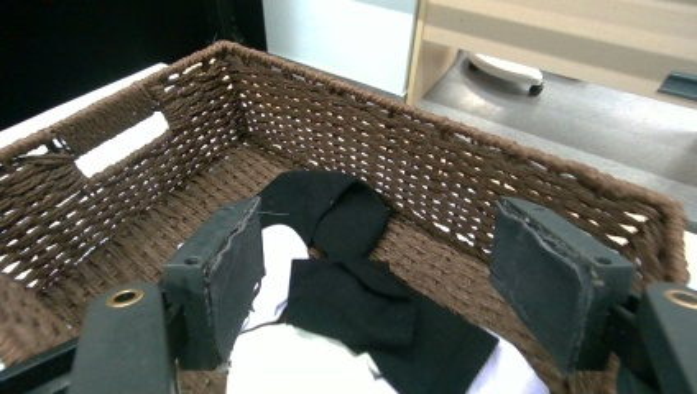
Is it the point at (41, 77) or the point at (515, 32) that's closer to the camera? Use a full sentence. Looking at the point at (41, 77) and the point at (515, 32), what sits nearer the lens is the point at (41, 77).
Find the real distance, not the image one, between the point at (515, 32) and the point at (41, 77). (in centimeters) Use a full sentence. The direct distance between the point at (515, 32) and the point at (41, 77) works out to 147.4 cm.
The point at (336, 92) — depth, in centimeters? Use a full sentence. Seen from the camera, the point at (336, 92) lies at a depth of 30.3 cm.
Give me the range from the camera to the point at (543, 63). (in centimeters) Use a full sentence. The camera sees the point at (543, 63) at a depth of 122.5 cm.
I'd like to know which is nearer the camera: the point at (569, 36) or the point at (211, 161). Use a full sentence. Of the point at (569, 36) and the point at (211, 161), the shallower in depth is the point at (211, 161).
